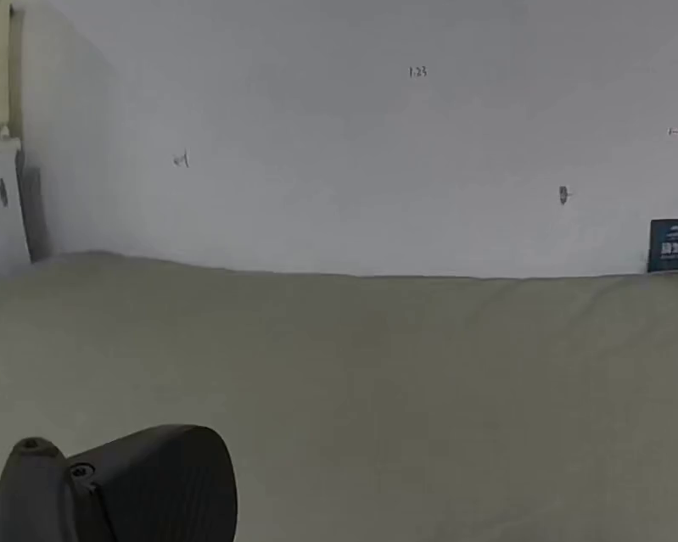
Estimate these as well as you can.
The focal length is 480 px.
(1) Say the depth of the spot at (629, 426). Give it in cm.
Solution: Approximately 48.6 cm.
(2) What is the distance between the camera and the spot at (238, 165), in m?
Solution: Close to 1.186 m.
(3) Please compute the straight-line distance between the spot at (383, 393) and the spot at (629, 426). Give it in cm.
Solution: That's roughly 32.1 cm.
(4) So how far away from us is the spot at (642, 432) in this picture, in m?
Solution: Approximately 0.470 m.
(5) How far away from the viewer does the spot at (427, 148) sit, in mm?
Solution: Roughly 1038 mm.
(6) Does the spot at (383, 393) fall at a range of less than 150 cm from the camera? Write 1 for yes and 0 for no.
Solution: 1
